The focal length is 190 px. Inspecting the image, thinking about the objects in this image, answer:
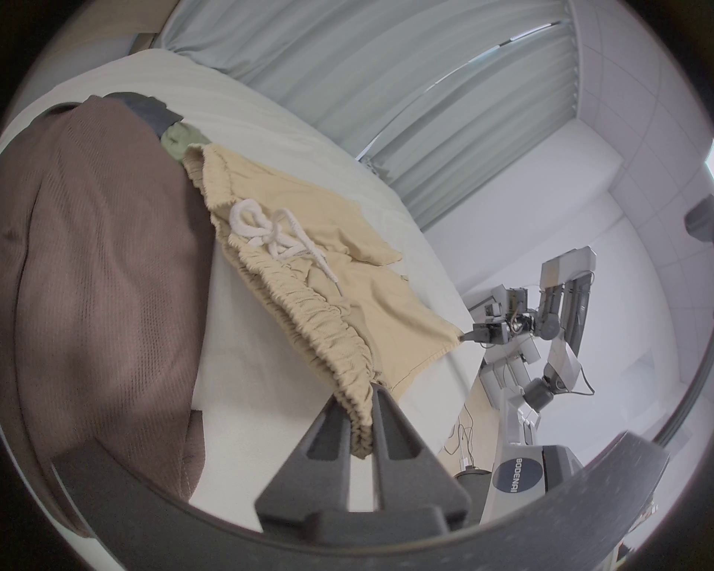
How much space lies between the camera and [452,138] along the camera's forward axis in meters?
1.245

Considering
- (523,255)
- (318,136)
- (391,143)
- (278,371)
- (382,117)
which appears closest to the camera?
(278,371)

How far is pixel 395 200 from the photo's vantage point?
53.78 inches

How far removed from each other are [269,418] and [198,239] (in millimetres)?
178

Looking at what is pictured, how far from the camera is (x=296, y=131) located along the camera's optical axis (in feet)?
2.069

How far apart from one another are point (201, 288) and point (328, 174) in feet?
1.855

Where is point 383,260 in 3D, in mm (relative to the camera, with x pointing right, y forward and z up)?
(60, 424, 57)

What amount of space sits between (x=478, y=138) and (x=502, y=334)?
72.41 inches

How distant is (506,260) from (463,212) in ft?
2.546

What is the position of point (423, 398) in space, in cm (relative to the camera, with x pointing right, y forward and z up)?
(11.9, 30.4, -20.1)

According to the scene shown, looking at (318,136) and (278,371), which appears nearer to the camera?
(278,371)

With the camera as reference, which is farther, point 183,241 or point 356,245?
point 356,245

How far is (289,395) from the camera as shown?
0.160 meters

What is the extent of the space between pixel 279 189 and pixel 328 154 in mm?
613

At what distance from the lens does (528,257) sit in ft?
6.471

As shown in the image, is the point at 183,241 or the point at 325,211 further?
the point at 325,211

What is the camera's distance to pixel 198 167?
0.525 feet

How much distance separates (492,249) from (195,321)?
2.383 meters

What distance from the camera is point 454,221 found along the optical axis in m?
2.050

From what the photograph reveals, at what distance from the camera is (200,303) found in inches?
5.37

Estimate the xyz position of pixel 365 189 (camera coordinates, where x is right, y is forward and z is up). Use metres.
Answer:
(0.038, 0.816, 0.434)

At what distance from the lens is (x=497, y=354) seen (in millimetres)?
2137

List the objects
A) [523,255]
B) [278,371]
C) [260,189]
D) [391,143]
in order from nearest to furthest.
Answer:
[278,371] → [260,189] → [391,143] → [523,255]
